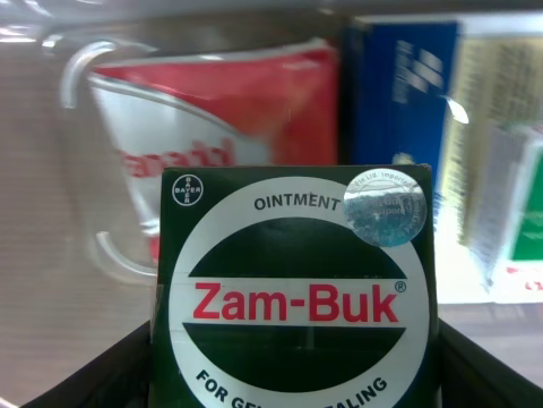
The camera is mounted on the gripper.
How far is point x=403, y=296 from me, looking through this camera?
[a] 4 centimeters [b] 15 centimeters [c] 8 centimeters [d] 32 centimeters
c
Estimate the distance between the camera and point x=532, y=338.
[a] 44 centimeters [b] 17 centimeters [c] 28 centimeters
b
Of point x=16, y=362 and point x=179, y=183, which is a longer way from the camera?
[a] point x=179, y=183 [b] point x=16, y=362
b
From where the camera sits, does point x=194, y=308 lie nearer than point x=68, y=282?
[a] Yes [b] No
a
depth from camera for point x=161, y=103
[a] 5 centimeters [b] 11 centimeters
b
Measure how far point x=161, y=103 and point x=68, y=282 are from each other.
[a] 12 centimeters [b] 26 centimeters [c] 126 centimeters [d] 57 centimeters
a
